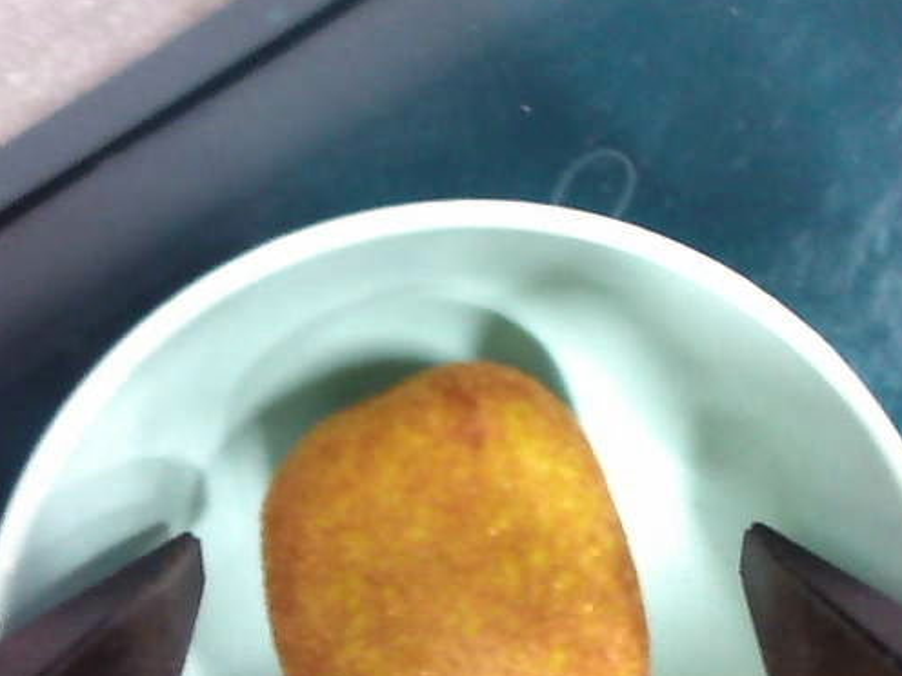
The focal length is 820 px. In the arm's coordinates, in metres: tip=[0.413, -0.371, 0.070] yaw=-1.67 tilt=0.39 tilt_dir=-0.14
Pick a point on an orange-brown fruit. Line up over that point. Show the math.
Orange-brown fruit: pixel (453, 591)
Spot straight below the gripper: (482, 551)
Error right in the image ≈ -0.004 m
Error up in the image ≈ -0.002 m
Image right, in the arm's axes = (cos(yaw), sin(yaw)) = (cos(-1.67), sin(-1.67)) = (-0.099, -0.995)
Image up, in the arm's axes = (-sin(yaw), cos(yaw)) = (0.995, -0.099)
Move = error right * image right + error up * image up = -0.004 * (-0.099, -0.995) + (-0.002) * (0.995, -0.099) = (-0.002, 0.004) m
New position = tip + move = (0.413, -0.371) + (-0.002, 0.004) = (0.411, -0.367) m
Length of the move = sqrt((-0.002)^2 + 0.004^2) = 0.004 m
Lined up already (within 0.02 m)? 0.004 < 0.02, so yes
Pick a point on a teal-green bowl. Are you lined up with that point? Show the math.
Teal-green bowl: pixel (753, 409)
Spot straight below the gripper: (482, 551)
Error right in the image ≈ 0.041 m
Error up in the image ≈ 0.020 m
Image right, in the arm's axes = (cos(yaw), sin(yaw)) = (cos(-1.67), sin(-1.67)) = (-0.099, -0.995)
Image up, in the arm's axes = (-sin(yaw), cos(yaw)) = (0.995, -0.099)
Move = error right * image right + error up * image up = 0.041 * (-0.099, -0.995) + 0.020 * (0.995, -0.099) = (0.016, -0.043) m
New position = tip + move = (0.413, -0.371) + (0.016, -0.043) = (0.429, -0.414) m
Length of the move = sqrt(0.016^2 + (-0.043)^2) = 0.046 m
Lined up (within 0.02 m)? 0.046 >= 0.02, so no
